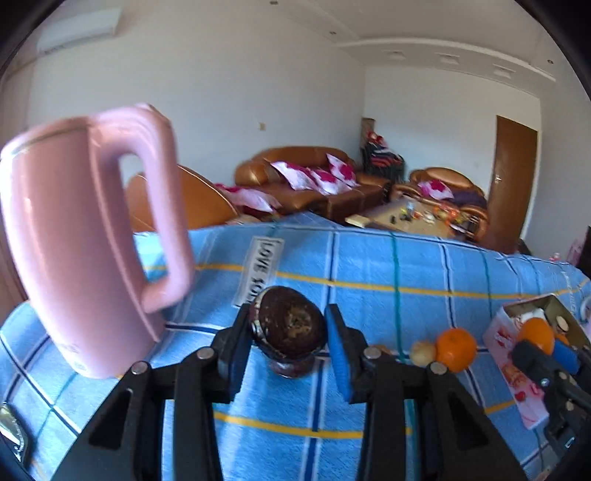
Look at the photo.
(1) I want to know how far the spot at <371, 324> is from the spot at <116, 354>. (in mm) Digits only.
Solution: 249
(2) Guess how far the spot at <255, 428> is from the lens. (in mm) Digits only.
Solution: 123
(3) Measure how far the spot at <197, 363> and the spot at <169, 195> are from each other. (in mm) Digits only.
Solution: 115
